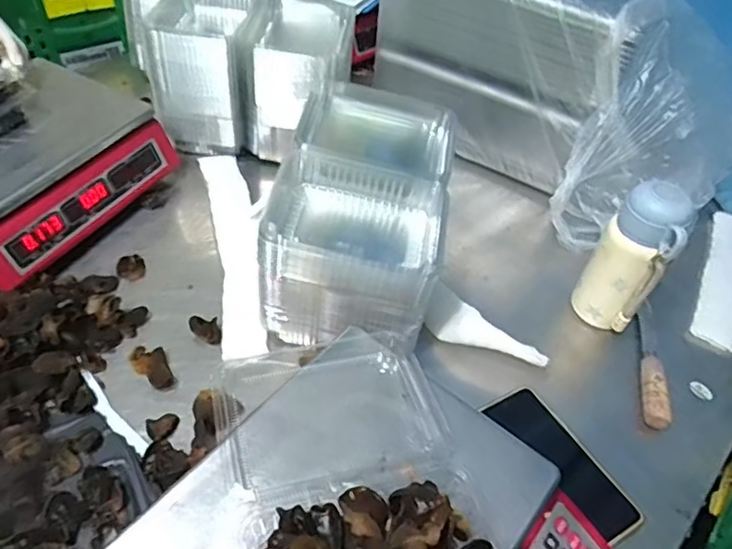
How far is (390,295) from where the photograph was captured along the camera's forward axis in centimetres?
56.1

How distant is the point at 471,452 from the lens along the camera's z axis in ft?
1.545

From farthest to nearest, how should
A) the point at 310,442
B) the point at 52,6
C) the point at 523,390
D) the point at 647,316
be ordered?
the point at 52,6
the point at 647,316
the point at 523,390
the point at 310,442

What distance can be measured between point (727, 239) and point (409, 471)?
678mm

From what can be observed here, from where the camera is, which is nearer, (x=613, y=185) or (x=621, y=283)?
(x=621, y=283)

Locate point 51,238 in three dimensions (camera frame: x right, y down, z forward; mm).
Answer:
(-380, -43, 690)

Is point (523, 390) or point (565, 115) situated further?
point (565, 115)

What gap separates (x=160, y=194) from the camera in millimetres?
802

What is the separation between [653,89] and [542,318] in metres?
0.334

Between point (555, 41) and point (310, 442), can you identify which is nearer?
point (310, 442)

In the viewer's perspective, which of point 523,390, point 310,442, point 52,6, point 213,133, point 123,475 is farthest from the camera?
point 52,6

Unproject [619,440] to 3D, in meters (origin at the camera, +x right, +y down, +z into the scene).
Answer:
(0.263, 0.173, 0.617)

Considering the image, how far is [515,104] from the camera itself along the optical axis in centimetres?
84.8

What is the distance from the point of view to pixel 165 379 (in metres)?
0.615

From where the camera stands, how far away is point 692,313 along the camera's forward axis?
0.759m

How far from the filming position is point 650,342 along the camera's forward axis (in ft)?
2.359

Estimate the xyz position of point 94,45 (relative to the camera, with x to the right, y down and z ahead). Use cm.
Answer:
(-52.1, -43.9, 110.0)

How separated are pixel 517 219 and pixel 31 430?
2.218 feet

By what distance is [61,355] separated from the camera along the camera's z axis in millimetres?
610

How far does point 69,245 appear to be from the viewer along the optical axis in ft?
2.326

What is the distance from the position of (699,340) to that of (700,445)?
0.488 ft

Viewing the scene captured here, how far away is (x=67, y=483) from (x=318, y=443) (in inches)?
10.16

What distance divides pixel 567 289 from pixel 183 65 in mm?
609
